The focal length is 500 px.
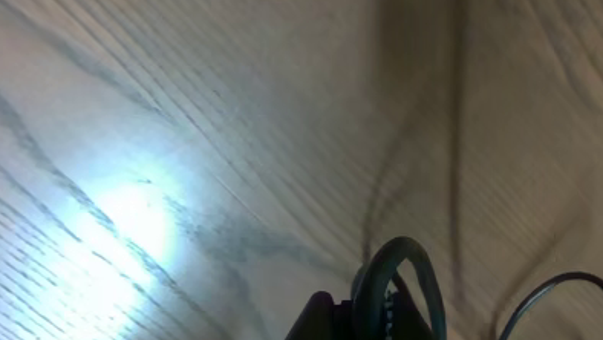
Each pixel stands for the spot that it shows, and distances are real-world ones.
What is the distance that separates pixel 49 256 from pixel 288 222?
0.444ft

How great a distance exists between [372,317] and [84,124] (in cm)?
24.7

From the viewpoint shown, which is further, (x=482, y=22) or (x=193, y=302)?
(x=193, y=302)

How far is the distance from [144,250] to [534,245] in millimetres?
245

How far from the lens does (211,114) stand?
0.290 metres

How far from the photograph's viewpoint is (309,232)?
30.7 cm

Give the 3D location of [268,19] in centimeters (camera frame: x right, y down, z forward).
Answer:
(-1.8, -8.5, 28.2)

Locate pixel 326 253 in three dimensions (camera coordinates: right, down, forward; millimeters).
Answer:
(16, 51, 310)

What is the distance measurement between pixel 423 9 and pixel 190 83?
0.141 metres

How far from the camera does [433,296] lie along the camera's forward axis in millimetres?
318

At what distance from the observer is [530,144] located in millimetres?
303

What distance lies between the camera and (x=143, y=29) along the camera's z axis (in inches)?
11.03

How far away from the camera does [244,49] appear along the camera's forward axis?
11.19 inches

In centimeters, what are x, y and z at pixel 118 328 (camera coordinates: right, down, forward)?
(-10.7, 9.3, 31.2)

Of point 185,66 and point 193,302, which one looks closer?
point 185,66

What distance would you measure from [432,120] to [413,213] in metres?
0.059

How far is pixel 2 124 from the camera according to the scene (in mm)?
286

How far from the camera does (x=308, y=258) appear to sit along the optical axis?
0.310m

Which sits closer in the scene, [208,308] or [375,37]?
[375,37]

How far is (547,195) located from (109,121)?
271 mm

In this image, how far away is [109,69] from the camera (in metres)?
0.283
